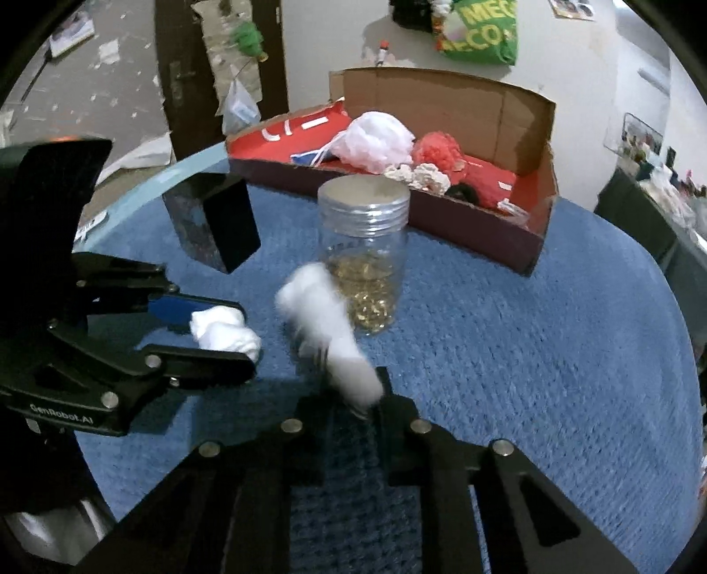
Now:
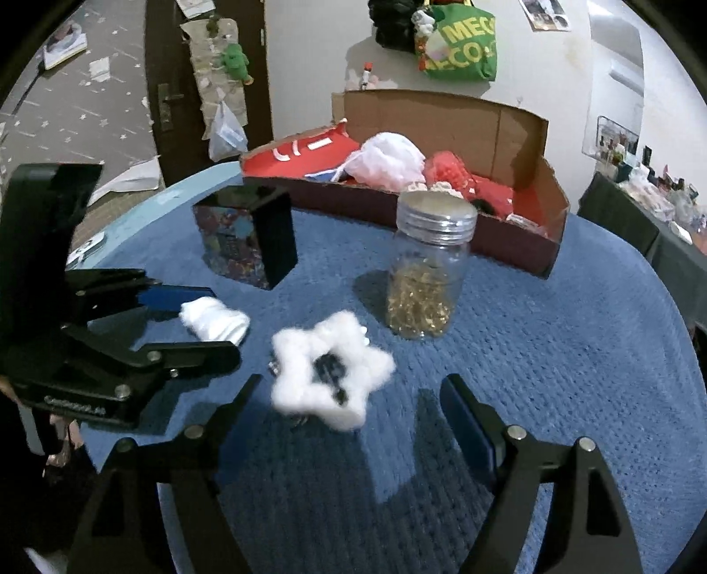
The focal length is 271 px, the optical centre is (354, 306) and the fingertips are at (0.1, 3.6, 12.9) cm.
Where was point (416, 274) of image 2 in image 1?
[354, 265]
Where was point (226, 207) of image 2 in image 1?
[184, 196]
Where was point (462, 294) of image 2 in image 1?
[417, 288]
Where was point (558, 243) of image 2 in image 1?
[542, 238]
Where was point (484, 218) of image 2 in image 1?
[453, 204]
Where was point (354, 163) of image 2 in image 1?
[338, 143]
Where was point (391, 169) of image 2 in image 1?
[372, 150]
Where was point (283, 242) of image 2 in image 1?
[241, 228]
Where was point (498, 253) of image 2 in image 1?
[474, 244]
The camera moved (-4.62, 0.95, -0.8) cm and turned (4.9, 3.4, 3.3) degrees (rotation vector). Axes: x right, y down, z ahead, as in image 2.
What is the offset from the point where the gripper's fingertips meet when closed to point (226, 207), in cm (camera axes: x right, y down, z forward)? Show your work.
Match in image 1: (184, 196)
Lens distortion: too large to triangulate
Depth by eye ≈ 15.6 cm
Right of the camera ≈ -8.5 cm
Down from the camera ≈ -6.5 cm
Offset = (right, down, depth) - fingertips = (-8.5, -6.5, 15.6) - (0.1, 3.6, 12.9) = (-8.6, -10.1, 2.7) cm
If I closed now, would that point be between the fingertips? no
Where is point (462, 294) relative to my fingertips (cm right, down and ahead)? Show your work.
Match in image 1: (417, 288)
Lens distortion: too large to triangulate
Depth by eye ≈ 18.5 cm
Right of the camera ≈ 7.8 cm
Down from the camera ≈ -0.9 cm
Offset = (right, down, depth) - fingertips = (7.8, -0.9, 18.5) - (0.1, 3.6, 12.9) = (7.7, -4.5, 5.6) cm
If I closed now, would that point be between the fingertips? no
